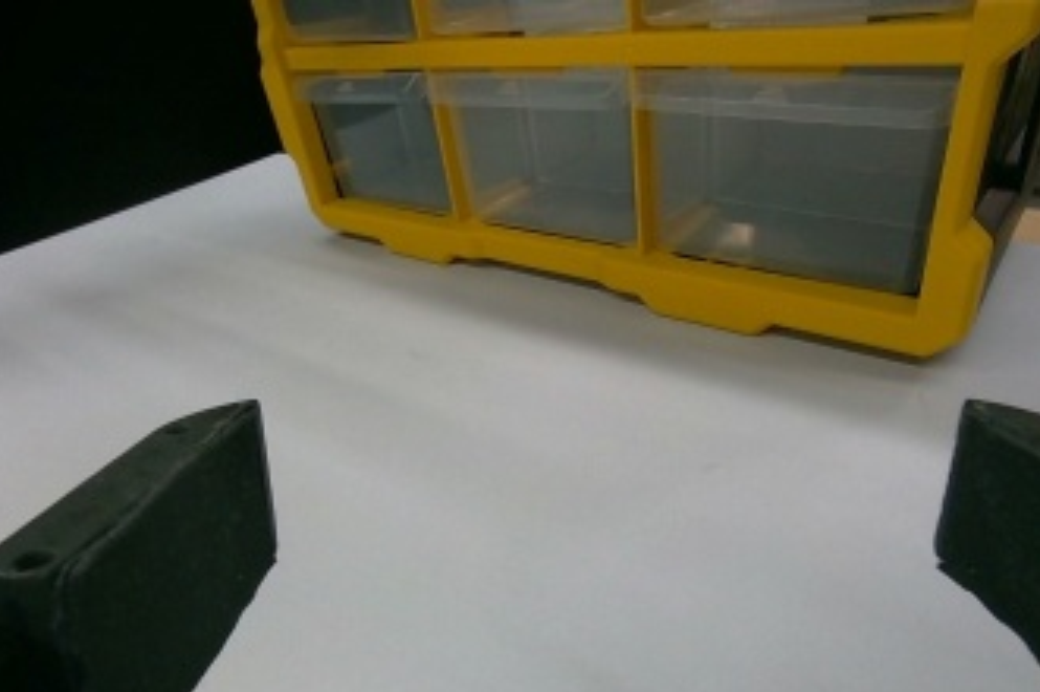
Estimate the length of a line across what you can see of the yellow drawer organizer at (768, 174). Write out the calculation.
Physical size ≈ 40.3 cm
Opposite edges: (303, 177), (1032, 177)
Size in the image = 1032 − 303 = 729 px
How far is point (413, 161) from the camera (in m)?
0.399
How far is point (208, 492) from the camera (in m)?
0.078
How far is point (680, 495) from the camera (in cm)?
22.1
